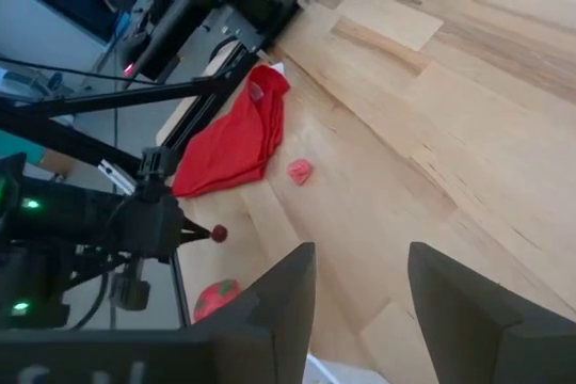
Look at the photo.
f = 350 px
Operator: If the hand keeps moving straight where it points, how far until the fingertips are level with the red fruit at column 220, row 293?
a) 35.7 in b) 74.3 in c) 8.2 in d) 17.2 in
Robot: c)
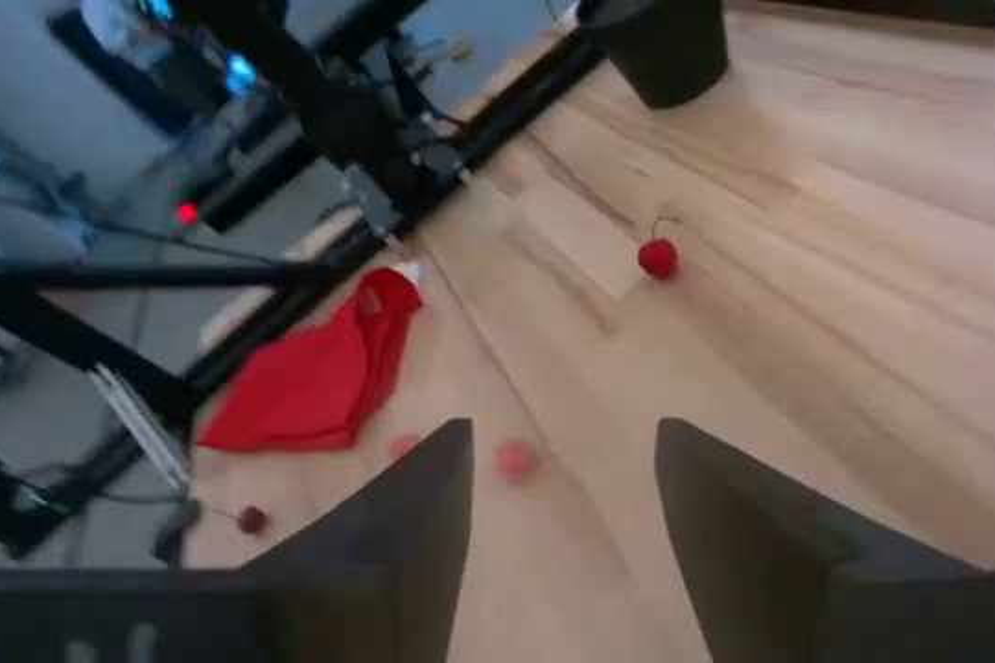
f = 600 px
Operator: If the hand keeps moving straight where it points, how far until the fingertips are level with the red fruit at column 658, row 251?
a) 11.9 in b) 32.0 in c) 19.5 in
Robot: a)
